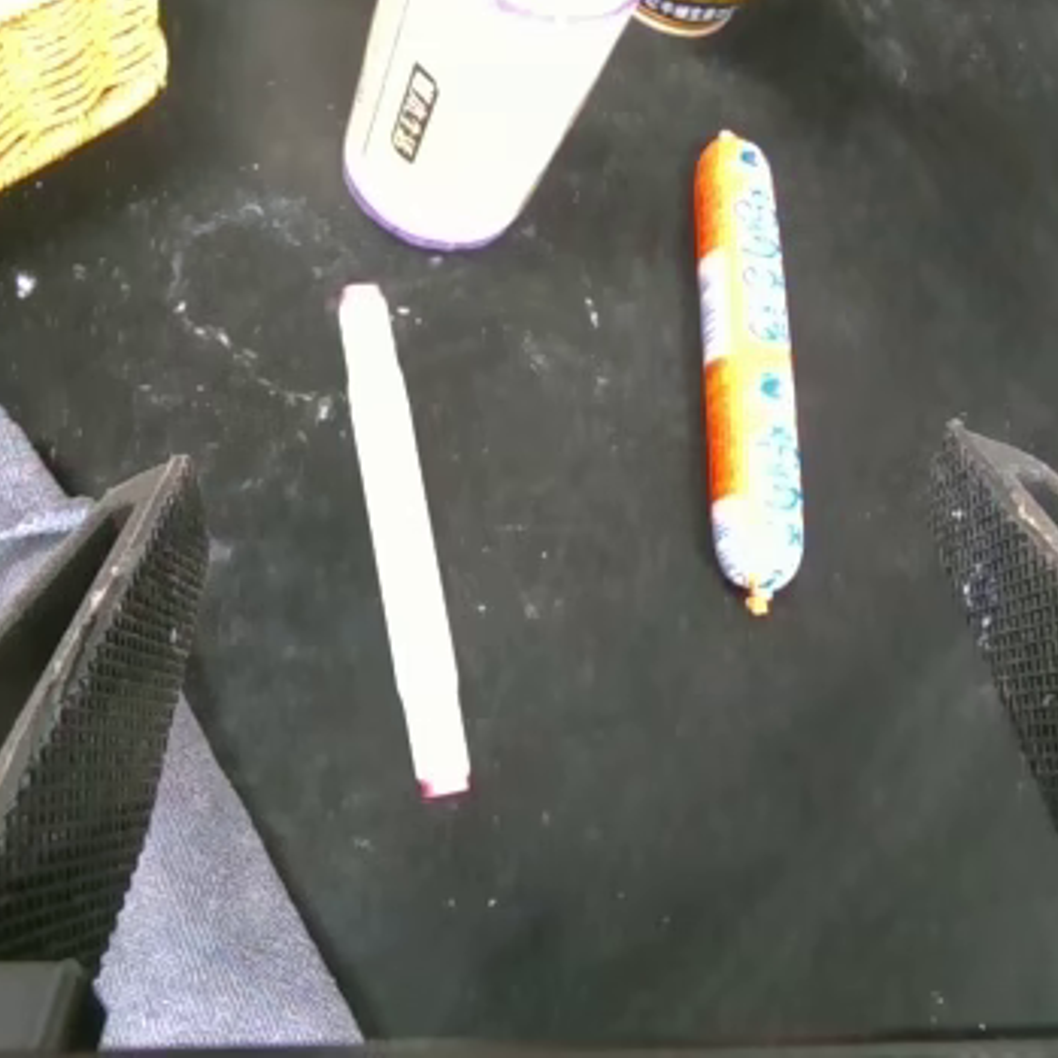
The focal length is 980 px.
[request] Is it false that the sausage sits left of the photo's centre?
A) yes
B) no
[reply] A
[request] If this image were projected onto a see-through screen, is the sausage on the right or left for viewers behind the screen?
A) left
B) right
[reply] A
